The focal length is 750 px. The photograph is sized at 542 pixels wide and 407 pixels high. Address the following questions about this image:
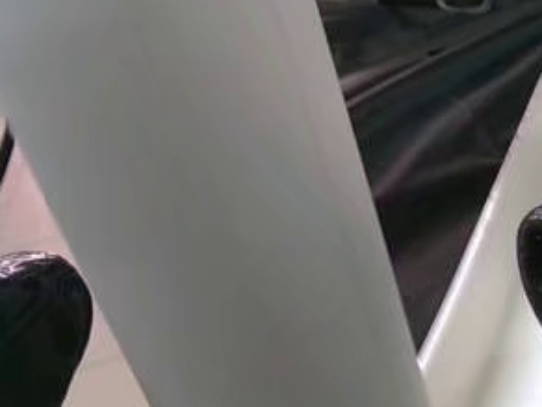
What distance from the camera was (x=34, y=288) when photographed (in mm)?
85

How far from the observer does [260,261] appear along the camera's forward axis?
0.089m

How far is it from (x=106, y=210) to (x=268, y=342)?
0.025 m

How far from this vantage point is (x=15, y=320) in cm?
8.0

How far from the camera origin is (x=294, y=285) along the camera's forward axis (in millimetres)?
91

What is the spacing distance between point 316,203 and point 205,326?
0.020 metres

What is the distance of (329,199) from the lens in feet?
0.300

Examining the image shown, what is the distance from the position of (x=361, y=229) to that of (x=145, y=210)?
28 millimetres

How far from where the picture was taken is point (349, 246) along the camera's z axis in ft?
0.310

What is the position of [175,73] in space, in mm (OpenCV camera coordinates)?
(-10, -14, 79)

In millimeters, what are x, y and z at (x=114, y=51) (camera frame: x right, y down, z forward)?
(-16, -16, 78)

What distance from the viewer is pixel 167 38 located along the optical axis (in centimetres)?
7.8

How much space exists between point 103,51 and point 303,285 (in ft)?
0.119

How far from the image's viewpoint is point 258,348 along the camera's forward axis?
0.303 feet

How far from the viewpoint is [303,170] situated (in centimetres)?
8.8

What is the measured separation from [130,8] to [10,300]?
3.4cm

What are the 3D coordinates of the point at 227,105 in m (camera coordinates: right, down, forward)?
(-0.005, -0.011, 0.082)

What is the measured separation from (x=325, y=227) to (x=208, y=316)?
18 millimetres
